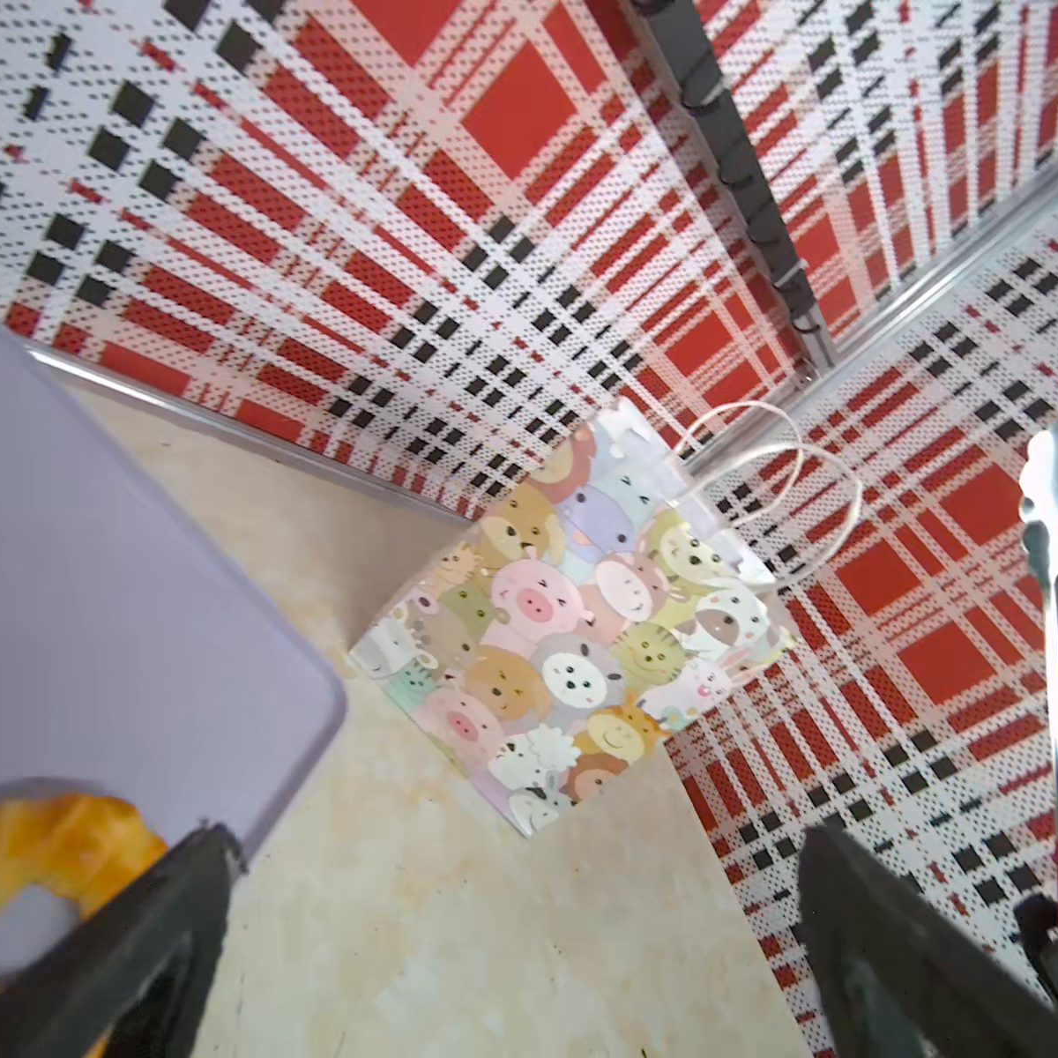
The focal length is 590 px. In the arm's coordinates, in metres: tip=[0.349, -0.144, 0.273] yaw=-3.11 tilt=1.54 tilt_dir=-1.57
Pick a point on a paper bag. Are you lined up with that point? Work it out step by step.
Paper bag: pixel (570, 632)
Spot straight below the gripper: below the picture
Gap right in the picture ≈ 0.149 m
Gap up in the picture ≈ 0.266 m
Picture right, in the arm's axes = (cos(yaw), sin(yaw)) = (cos(-3.11), sin(-3.11)) = (-1.000, -0.032)
Picture up, in the arm's axes = (-sin(yaw), cos(yaw)) = (0.032, -1.000)
Move = gap right × picture right + gap up × picture up = 0.149 × (-1.000, -0.032) + 0.266 × (0.032, -1.000) = (-0.140, -0.271) m
Goal = tip + move = (0.349, -0.144) + (-0.140, -0.271) = (0.209, -0.415) m
Distance to move = √((-0.140)² + (-0.271)²) = 0.305 m
Lined up (within 0.02 m)? 0.305 ≥ 0.02, so no
